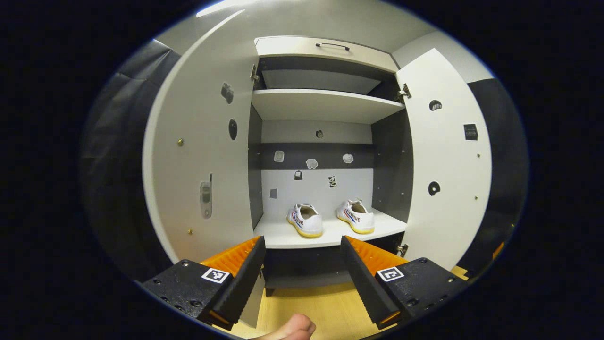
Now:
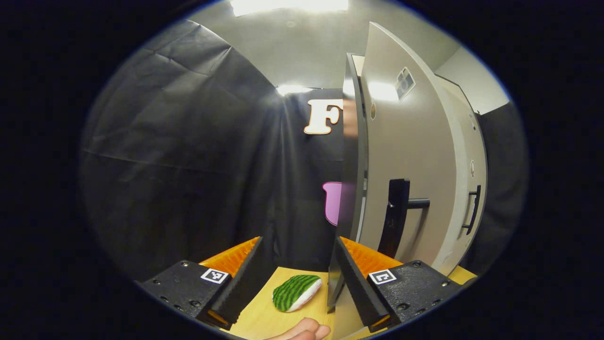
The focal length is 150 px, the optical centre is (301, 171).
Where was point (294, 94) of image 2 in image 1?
hidden
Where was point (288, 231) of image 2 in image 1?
hidden
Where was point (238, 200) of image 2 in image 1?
hidden
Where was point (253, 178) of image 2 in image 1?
hidden
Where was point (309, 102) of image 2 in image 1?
hidden
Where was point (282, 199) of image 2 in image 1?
hidden
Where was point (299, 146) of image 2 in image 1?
hidden
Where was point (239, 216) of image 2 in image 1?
hidden
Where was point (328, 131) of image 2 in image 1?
hidden
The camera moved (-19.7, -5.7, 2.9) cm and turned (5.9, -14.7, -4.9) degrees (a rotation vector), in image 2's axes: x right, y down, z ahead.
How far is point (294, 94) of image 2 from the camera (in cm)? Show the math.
In image 1: hidden, so can't triangulate
Depth ≈ 94.2 cm
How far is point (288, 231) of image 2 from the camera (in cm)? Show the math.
In image 1: hidden, so can't triangulate
Depth ≈ 88.9 cm
